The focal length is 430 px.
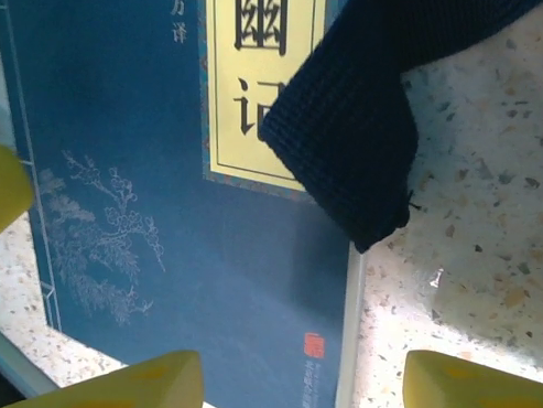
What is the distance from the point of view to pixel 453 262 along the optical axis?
0.313 ft

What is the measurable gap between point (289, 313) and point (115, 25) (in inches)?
3.65

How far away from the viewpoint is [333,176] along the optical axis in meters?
0.077

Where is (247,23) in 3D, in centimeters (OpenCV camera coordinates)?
(-0.5, -4.1, 9.9)

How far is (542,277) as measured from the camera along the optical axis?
8.7 cm

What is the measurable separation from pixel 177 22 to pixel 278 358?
0.096m

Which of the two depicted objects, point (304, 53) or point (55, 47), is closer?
point (304, 53)

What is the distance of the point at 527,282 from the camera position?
0.290ft

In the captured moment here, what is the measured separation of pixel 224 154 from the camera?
0.113 m

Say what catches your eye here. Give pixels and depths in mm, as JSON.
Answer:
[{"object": "dark backpack strap", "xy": [371, 95], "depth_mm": 76}]

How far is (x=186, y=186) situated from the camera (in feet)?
0.406

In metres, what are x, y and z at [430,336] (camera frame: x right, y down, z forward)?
(0.039, 0.033, 0.103)

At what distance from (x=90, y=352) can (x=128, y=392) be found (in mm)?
127

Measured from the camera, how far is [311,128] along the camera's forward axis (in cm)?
7.6

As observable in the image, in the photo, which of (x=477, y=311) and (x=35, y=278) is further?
(x=35, y=278)

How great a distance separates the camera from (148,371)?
8.2 cm
